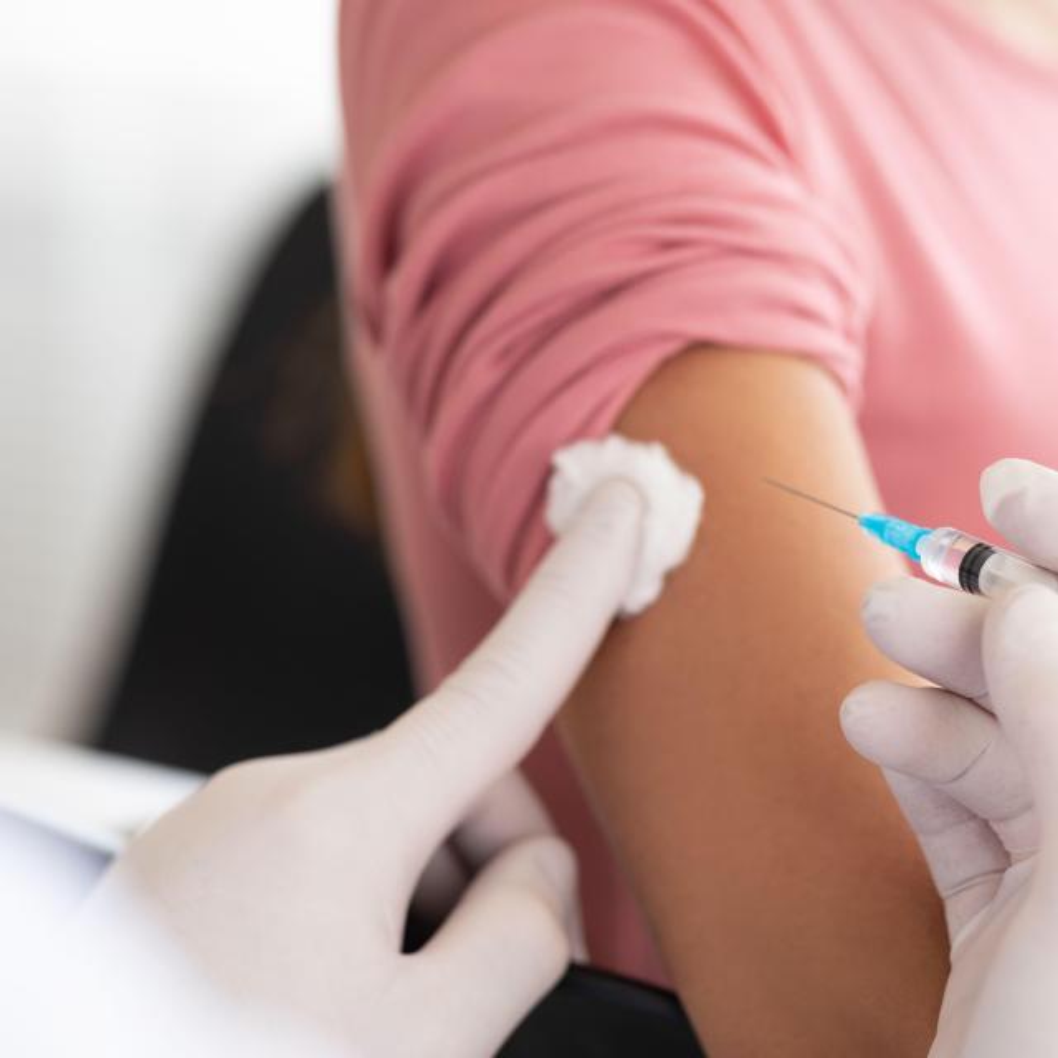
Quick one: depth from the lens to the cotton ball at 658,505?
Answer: The camera is 549 mm from the cotton ball at 658,505.
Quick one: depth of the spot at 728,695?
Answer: The camera is 538 mm from the spot at 728,695.
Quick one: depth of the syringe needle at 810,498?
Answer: The camera is 545 mm from the syringe needle at 810,498.
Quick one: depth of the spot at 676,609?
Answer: The camera is 554 mm from the spot at 676,609.
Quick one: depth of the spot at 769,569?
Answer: The camera is 543 mm from the spot at 769,569.
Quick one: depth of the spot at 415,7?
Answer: The camera is 601 mm from the spot at 415,7.
